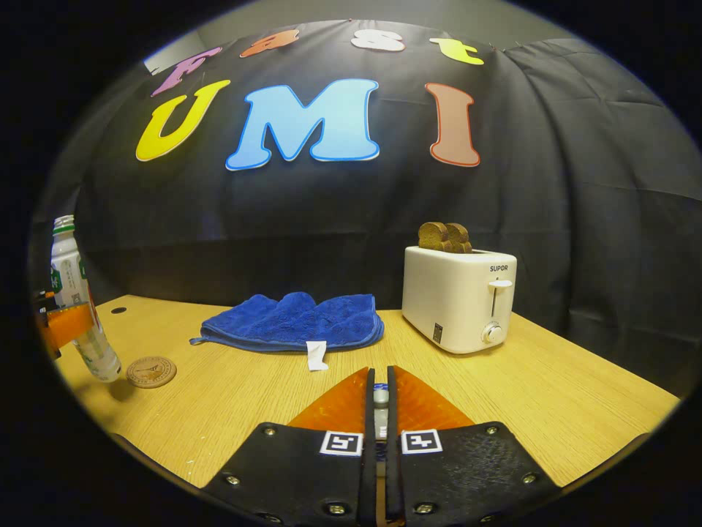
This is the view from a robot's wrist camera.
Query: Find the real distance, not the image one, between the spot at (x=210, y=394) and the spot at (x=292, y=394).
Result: 107 mm
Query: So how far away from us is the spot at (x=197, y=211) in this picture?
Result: 470 mm
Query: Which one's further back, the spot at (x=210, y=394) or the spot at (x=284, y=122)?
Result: The spot at (x=284, y=122)
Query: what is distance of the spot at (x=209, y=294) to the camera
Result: 519 mm
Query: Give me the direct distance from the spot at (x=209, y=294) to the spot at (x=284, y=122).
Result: 516 mm
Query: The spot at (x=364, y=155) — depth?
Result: 473 mm
